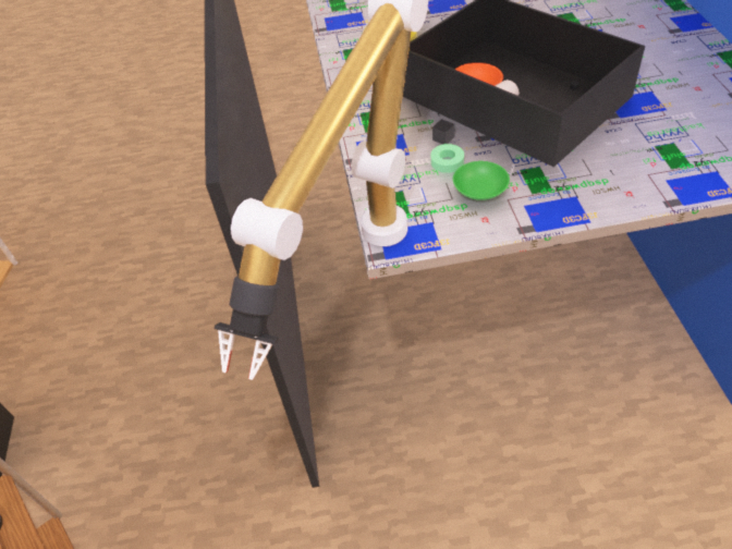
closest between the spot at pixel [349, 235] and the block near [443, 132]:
block near [443, 132]
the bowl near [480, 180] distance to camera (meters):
1.29
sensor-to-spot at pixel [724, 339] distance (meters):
1.77
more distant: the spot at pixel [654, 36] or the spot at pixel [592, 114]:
spot at pixel [654, 36]
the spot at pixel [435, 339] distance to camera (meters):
2.03
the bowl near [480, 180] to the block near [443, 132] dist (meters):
0.14
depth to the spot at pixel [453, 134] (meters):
1.38
